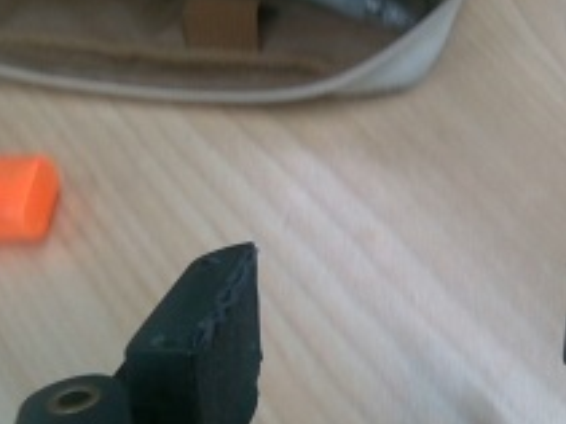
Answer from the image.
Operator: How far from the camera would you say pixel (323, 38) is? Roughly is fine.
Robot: 19 cm.
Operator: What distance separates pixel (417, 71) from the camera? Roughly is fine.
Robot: 18 cm.
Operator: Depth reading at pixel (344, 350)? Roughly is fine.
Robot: 15 cm.
